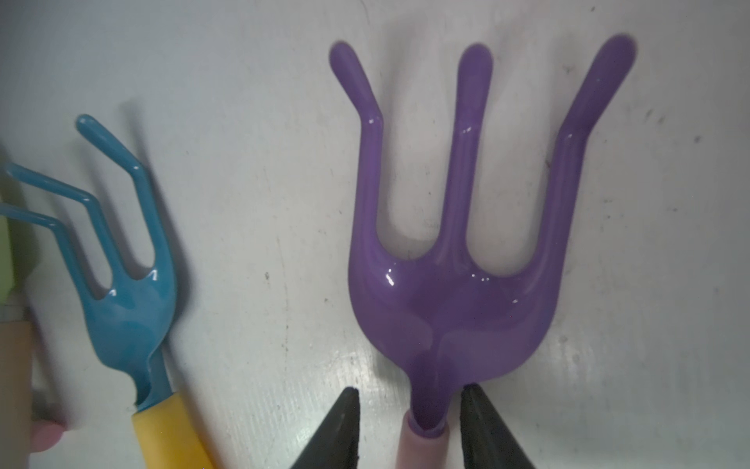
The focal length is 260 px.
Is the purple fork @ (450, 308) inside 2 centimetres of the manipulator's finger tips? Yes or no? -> No.
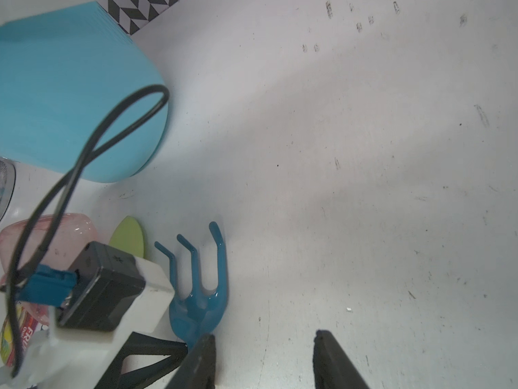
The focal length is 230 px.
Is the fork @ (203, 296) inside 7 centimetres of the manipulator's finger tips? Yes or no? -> No.
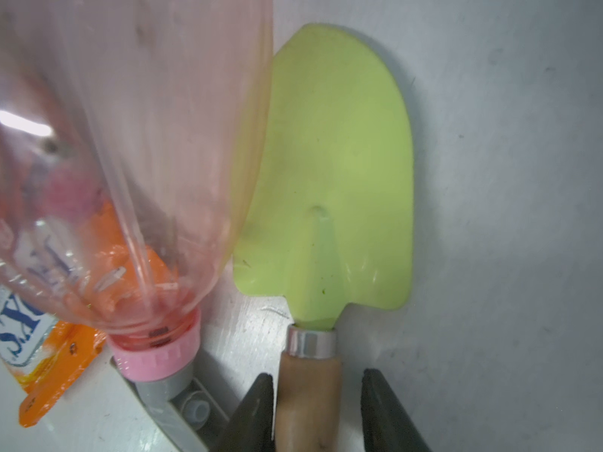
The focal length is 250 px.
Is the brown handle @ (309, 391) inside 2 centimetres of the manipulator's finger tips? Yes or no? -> Yes.
